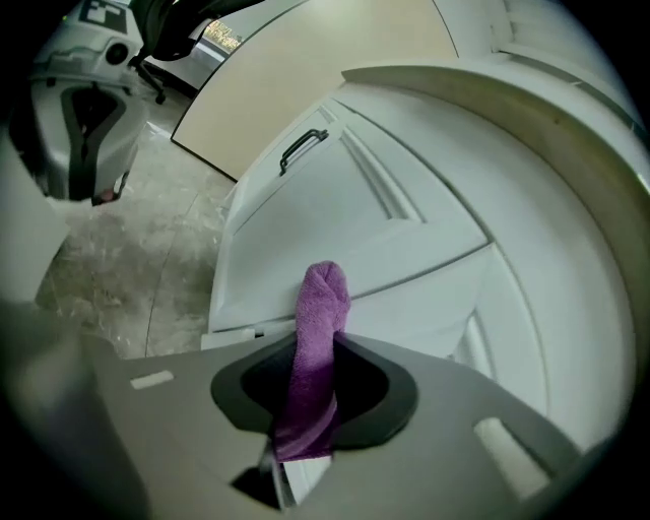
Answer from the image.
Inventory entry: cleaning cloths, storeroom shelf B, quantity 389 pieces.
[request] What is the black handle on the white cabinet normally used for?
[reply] It is used to pull the cabinet door or drawer open.
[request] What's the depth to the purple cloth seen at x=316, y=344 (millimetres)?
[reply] 87 millimeters.
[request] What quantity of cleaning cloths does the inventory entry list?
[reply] 389 pieces
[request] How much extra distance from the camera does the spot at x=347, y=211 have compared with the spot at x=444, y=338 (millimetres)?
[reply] 82 millimeters.
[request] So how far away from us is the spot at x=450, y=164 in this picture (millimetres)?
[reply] 94 millimeters.
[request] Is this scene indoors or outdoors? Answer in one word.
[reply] Indoors
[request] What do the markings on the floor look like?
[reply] The floor is grey with lighter, marble-like streaks.
